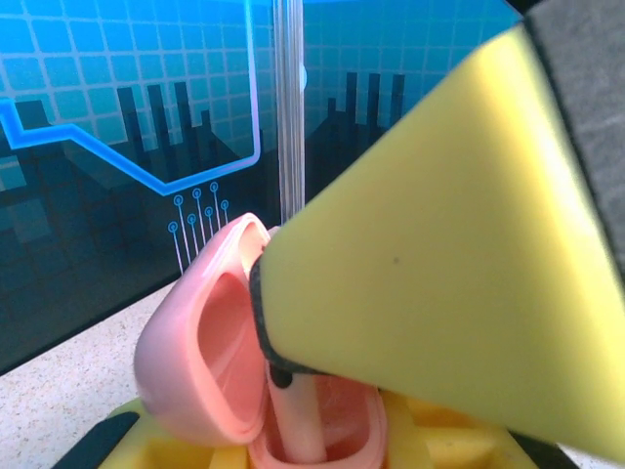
1. Of pixel column 130, row 60 and pixel column 290, row 451, which lies nearer to the camera?
Pixel column 290, row 451.
2. Looking at this photo, what's the depth of the case at pixel column 210, row 352 (metres)?
Approximately 0.061 meters.
3. Depth reading at pixel column 82, row 351 (metres)?
Approximately 0.473 meters.
4. Is pixel column 128, row 161 in front of pixel column 320, row 248, as seen from the camera? Write 1 for yes and 0 for no.
0
5. How far is the case at pixel column 210, row 352 to pixel column 16, row 311 (metres)?
Approximately 0.511 meters.
6. From where this photo was taken, how far away is pixel column 16, row 311 (metres)?
Approximately 0.442 meters.
7. What's the depth to pixel column 21, row 150 (metres)?
Approximately 0.410 meters.
8. What is the true 3D distance from pixel column 21, row 150 to pixel column 130, row 60 (metres)?
Approximately 0.171 meters.
